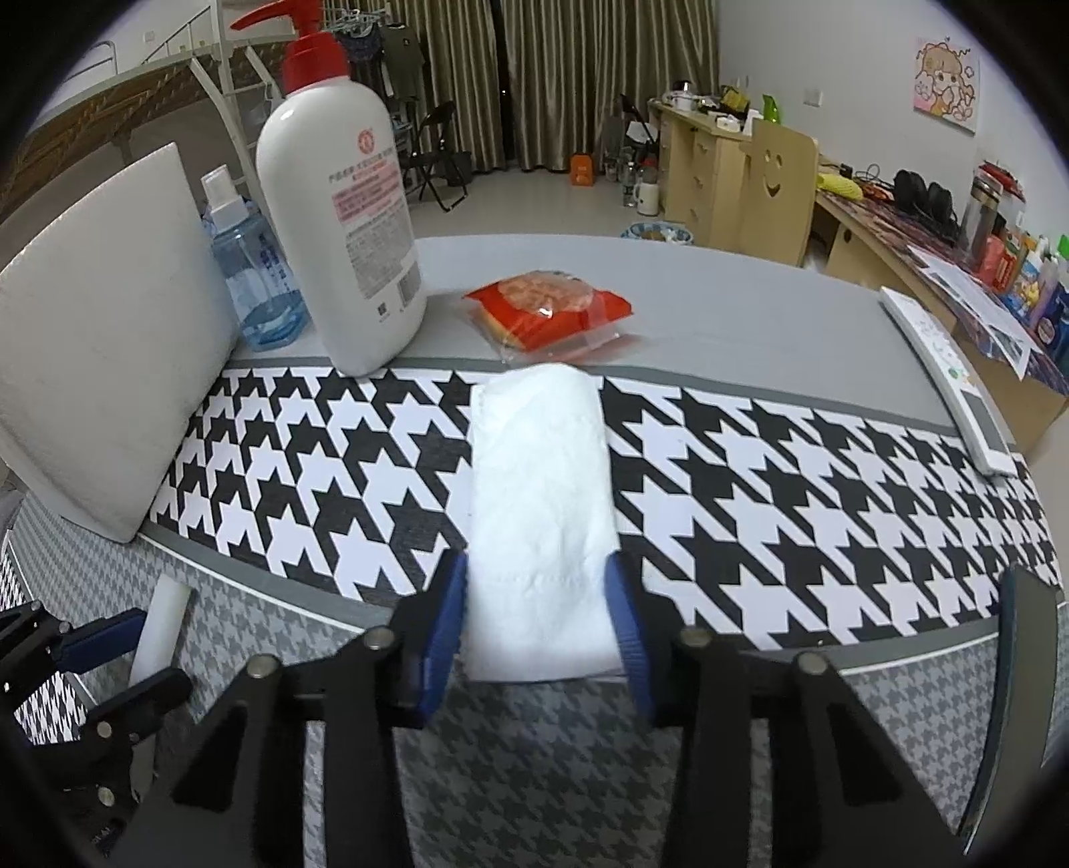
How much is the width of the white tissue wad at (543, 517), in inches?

About 1.7 in

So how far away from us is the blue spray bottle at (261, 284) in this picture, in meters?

About 0.192 m

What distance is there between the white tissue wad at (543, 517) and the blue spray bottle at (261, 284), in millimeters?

About 219 mm

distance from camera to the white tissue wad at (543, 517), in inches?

About 4.8 in

